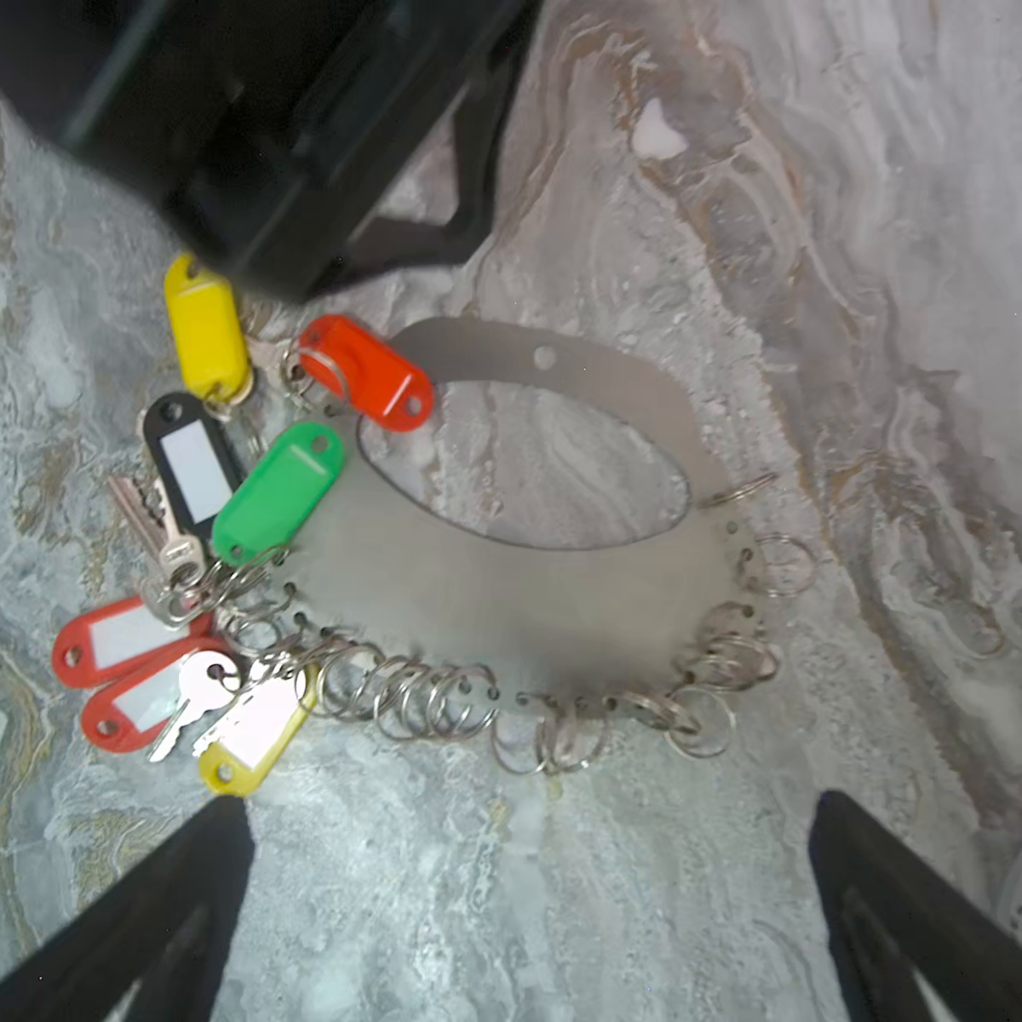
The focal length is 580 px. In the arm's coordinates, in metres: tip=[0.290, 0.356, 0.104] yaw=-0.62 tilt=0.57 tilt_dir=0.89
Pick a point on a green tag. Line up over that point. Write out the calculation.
Green tag: at (261, 519)
Going straight down, the gripper lands at: (505, 691)
Offset right in the picture ≈ -0.077 m
Offset up in the picture ≈ 0.052 m
Picture right, in the arm's axes = (cos(yaw), sin(yaw)) = (cos(-0.62), sin(-0.62)) = (0.814, -0.581)
Picture up, in the arm's axes = (-sin(yaw), cos(yaw)) = (0.581, 0.814)
Move = offset right × picture right + offset up × picture up = -0.077 × (0.814, -0.581) + 0.052 × (0.581, 0.814) = (-0.032, 0.087) m
New position = tip + move = (0.290, 0.356) + (-0.032, 0.087) = (0.258, 0.443) m
Length of the move = √((-0.032)² + 0.087²) = 0.093 m
Lined up already (within 0.02 m)? 0.093 ≥ 0.02, so no
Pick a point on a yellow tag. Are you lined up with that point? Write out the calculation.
Yellow tag: at (215, 367)
Going straight down, the gripper lands at: (505, 691)
Offset right in the picture ≈ -0.095 m
Offset up in the picture ≈ 0.099 m
Picture right, in the arm's axes = (cos(yaw), sin(yaw)) = (cos(-0.62), sin(-0.62)) = (0.814, -0.581)
Picture up, in the arm's axes = (-sin(yaw), cos(yaw)) = (0.581, 0.814)
Move = offset right × picture right + offset up × picture up = -0.095 × (0.814, -0.581) + 0.099 × (0.581, 0.814) = (-0.020, 0.136) m
New position = tip + move = (0.290, 0.356) + (-0.020, 0.136) = (0.270, 0.492) m
Length of the move = √((-0.020)² + 0.136²) = 0.137 m
Lined up (within 0.02 m)? 0.137 ≥ 0.02, so no
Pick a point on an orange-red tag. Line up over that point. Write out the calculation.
Orange-red tag: at (380, 381)
Going straight down, the gripper lands at: (505, 691)
Offset right in the picture ≈ -0.042 m
Offset up in the picture ≈ 0.095 m
Picture right, in the arm's axes = (cos(yaw), sin(yaw)) = (cos(-0.62), sin(-0.62)) = (0.814, -0.581)
Picture up, in the arm's axes = (-sin(yaw), cos(yaw)) = (0.581, 0.814)
Move = offset right × picture right + offset up × picture up = -0.042 × (0.814, -0.581) + 0.095 × (0.581, 0.814) = (0.021, 0.102) m
New position = tip + move = (0.290, 0.356) + (0.021, 0.102) = (0.311, 0.458) m
Length of the move = √(0.021² + 0.102²) = 0.104 m
Lined up already (within 0.02 m)? 0.104 ≥ 0.02, so no
